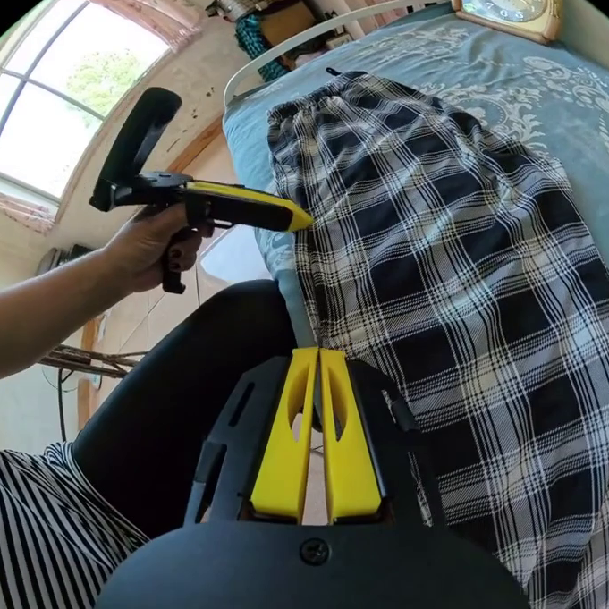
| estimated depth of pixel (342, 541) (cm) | 3.7 |
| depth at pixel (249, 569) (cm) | 3.1 |
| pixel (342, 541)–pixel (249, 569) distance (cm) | 2.1 |
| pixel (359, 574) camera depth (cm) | 3.0 |
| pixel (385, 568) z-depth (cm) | 3.0 |
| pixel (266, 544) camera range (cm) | 3.6 |
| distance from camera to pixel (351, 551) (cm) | 3.4 |
